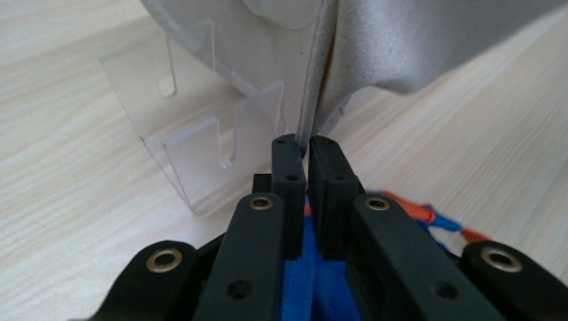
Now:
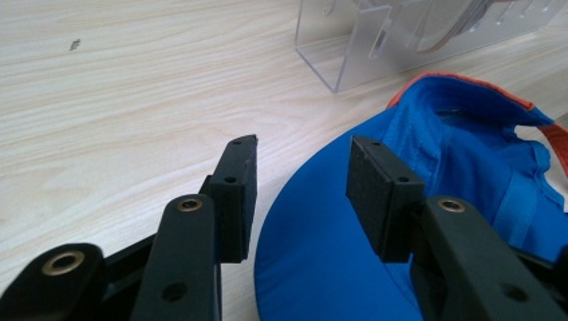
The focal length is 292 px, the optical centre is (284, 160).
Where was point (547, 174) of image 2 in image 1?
hidden
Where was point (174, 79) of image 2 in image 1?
out of view
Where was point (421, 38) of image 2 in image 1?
[287, 131]
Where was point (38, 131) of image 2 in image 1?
out of view
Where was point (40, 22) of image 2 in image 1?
out of view
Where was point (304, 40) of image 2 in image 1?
[154, 130]
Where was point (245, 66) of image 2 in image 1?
[68, 192]
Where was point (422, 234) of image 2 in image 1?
on the gripper
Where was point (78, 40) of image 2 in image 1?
out of view
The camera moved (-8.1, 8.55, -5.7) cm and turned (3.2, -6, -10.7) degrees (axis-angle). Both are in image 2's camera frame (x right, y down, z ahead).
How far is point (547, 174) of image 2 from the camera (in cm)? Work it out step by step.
In image 1: hidden, so can't triangulate
Depth by eye ≈ 20.9 cm
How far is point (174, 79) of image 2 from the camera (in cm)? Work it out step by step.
In image 1: out of view, so can't triangulate
Depth by eye ≈ 22.5 cm
